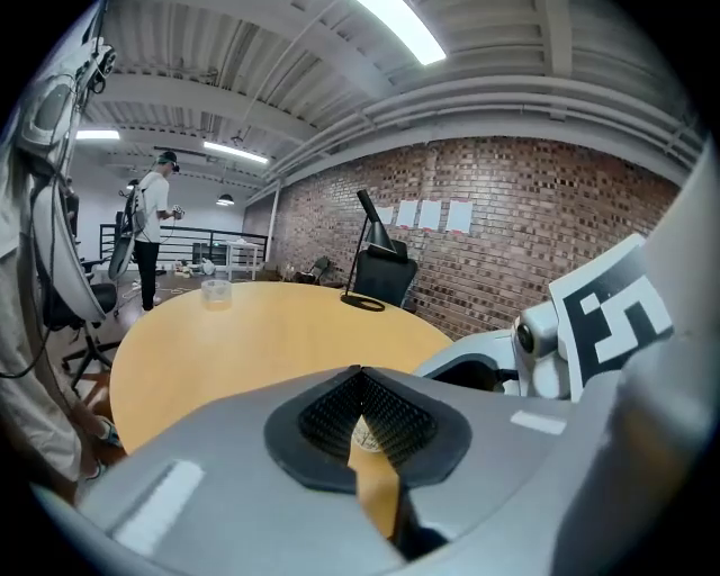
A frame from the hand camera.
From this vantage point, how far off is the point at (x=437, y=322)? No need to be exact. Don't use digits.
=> Five feet
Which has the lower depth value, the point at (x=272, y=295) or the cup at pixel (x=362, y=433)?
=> The cup at pixel (x=362, y=433)
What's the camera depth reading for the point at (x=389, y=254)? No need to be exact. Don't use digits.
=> Five feet
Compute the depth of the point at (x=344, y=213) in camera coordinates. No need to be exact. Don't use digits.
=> Eight feet
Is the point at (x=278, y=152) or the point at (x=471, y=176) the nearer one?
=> The point at (x=471, y=176)
